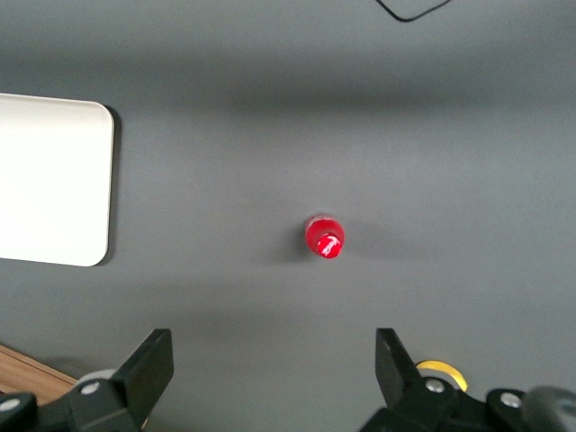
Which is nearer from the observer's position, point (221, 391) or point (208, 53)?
point (208, 53)

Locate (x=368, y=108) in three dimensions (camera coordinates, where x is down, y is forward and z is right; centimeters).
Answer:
(-17.8, 57.0, 12.6)

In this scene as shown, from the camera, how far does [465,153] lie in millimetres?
574

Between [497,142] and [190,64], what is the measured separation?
0.524 meters

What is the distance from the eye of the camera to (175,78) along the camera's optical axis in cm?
56.8

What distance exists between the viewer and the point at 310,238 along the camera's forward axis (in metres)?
0.446

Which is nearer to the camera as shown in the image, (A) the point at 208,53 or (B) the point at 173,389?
(A) the point at 208,53

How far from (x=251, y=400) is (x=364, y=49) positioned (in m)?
0.626

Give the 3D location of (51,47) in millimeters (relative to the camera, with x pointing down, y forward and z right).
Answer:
(-279, 565, -395)

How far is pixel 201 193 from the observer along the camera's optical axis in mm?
579

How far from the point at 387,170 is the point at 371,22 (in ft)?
0.792

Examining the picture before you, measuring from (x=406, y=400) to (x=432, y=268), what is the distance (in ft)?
1.766

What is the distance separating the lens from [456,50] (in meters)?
0.563

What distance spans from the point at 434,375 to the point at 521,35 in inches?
22.88

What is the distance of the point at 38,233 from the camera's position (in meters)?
0.579

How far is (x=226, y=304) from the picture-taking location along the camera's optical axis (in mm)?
592

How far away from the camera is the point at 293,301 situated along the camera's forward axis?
0.591 m

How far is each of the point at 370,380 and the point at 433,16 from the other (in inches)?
24.39

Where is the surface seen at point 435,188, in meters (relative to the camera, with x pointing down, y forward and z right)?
(-0.047, 0.578, 0.239)

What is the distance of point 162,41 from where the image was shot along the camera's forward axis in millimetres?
564
